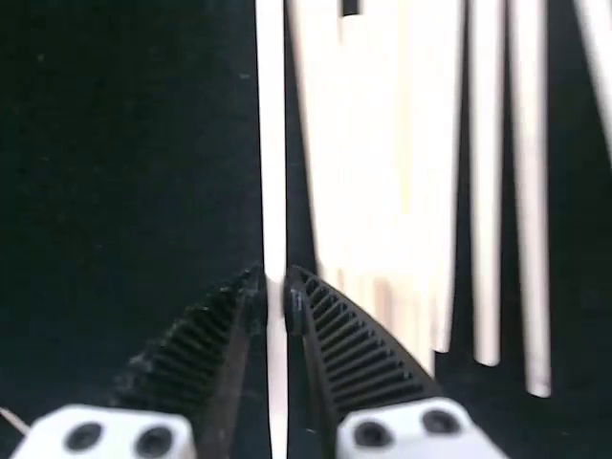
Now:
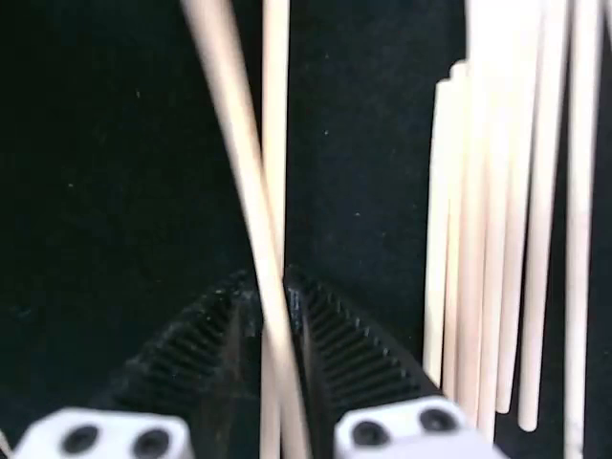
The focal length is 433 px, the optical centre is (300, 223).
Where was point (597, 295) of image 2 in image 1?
[554, 225]
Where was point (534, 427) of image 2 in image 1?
[496, 362]
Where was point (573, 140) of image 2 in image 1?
[516, 55]
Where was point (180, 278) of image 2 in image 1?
[114, 241]
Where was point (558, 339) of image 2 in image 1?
[514, 273]
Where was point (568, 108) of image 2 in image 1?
[508, 18]
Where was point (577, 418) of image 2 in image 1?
[539, 350]
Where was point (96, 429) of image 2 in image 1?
on the gripper
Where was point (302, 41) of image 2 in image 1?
out of view
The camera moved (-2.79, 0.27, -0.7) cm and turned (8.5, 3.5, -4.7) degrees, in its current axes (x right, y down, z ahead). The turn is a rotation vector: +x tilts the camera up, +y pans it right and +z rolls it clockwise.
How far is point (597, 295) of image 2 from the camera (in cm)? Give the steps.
In image 1: (554, 225)
Lens distortion: small
Without the rotation = (554, 225) rotated by (-8.5, -3.5, 4.7) degrees = (520, 308)
Parallax in x = 520 - 597 = -77 px
Pixels from centre = 520 - 300 = 220 px
Depth = (focal length * move right - pixels from centre * move ahead) / parallax = (433 * (-2.79) - 220 * (-0.7)) / (-77) = (-1208.07 - (-154)) / (-77) = -1054.07 / (-77) = 13.7 cm
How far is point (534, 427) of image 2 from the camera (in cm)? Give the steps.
In image 1: (496, 362)
Lens distortion: small
Without the rotation = (496, 362) rotated by (-8.5, -3.5, 4.7) degrees = (461, 448)
Parallax in x = 461 - 534 = -73 px
Pixels from centre = 461 - 300 = 161 px
Depth = (focal length * move right - pixels from centre * move ahead) / parallax = (433 * (-2.79) - 161 * (-0.7)) / (-73) = (-1208.07 - (-112.7)) / (-73) = -1095.37 / (-73) = 15.0 cm
